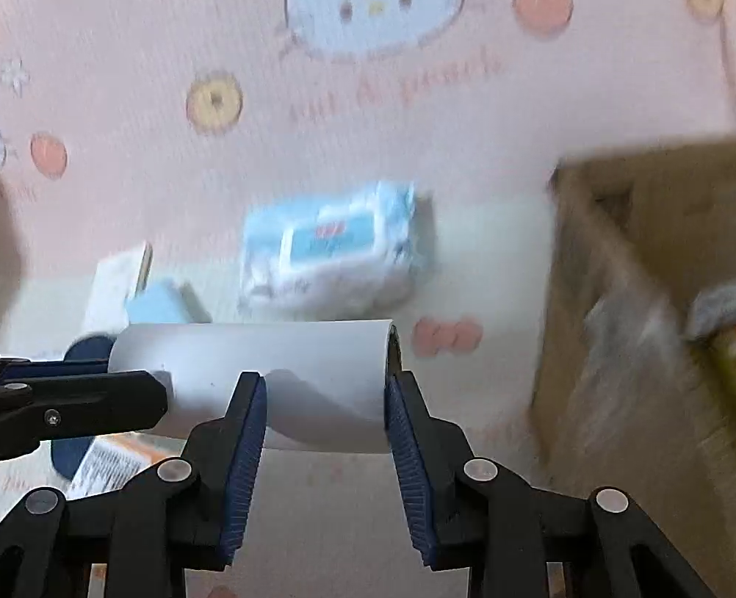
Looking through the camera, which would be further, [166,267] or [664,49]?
[166,267]

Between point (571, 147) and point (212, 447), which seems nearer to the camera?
point (212, 447)

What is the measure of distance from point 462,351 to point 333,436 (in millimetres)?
196

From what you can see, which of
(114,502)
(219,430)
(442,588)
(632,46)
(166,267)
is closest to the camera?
(114,502)

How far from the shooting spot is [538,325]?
12.08 inches

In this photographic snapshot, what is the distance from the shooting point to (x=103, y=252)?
51.2 cm

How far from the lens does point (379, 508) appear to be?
24.8 centimetres

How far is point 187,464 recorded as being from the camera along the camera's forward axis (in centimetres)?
7.5

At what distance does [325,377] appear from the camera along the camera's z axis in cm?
12.7

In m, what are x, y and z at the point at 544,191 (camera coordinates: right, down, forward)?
(0.166, -0.096, 0.390)

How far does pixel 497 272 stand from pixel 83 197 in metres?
0.473

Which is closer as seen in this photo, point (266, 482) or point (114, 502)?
point (114, 502)

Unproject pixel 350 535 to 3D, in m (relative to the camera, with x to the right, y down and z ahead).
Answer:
(-0.007, 0.139, 0.240)

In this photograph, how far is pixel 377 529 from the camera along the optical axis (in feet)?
0.787

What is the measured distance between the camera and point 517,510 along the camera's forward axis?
6.9cm

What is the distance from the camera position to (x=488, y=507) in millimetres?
71

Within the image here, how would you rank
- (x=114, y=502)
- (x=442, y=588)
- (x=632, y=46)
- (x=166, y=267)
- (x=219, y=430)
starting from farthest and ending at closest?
(x=166, y=267) > (x=632, y=46) > (x=442, y=588) > (x=219, y=430) > (x=114, y=502)

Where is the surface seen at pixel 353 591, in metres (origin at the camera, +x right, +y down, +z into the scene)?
(-0.003, 0.165, 0.216)

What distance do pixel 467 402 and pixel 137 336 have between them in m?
0.208

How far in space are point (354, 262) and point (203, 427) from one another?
0.941 feet

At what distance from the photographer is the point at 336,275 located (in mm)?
372

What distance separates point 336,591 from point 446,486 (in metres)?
0.194

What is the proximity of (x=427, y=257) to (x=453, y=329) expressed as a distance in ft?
0.251
